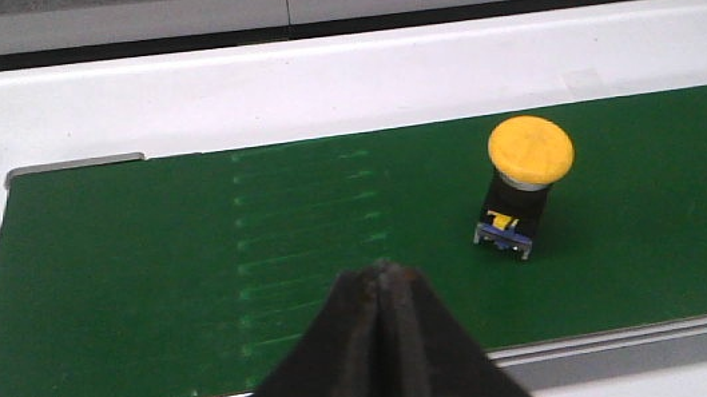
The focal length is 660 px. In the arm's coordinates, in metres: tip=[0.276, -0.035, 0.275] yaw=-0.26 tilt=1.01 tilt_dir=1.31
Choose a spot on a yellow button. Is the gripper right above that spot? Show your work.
Yellow button: pixel (531, 151)
Where the gripper would land: below the image
Offset right in the image ~ 0.078 m
Offset up in the image ~ 0.149 m
Image right, in the arm's axes = (cos(yaw), sin(yaw)) = (cos(-0.26), sin(-0.26)) = (0.966, -0.257)
Image up, in the arm's axes = (-sin(yaw), cos(yaw)) = (0.257, 0.966)
Move = offset right * image right + offset up * image up = 0.078 * (0.966, -0.257) + 0.149 * (0.257, 0.966) = (0.114, 0.124) m
New position = tip + move = (0.276, -0.035) + (0.114, 0.124) = (0.390, 0.089) m
Length of the move = sqrt(0.114**2 + 0.124**2) = 0.168 m
Lined up (within 0.02 m)? 0.168 >= 0.02, so no
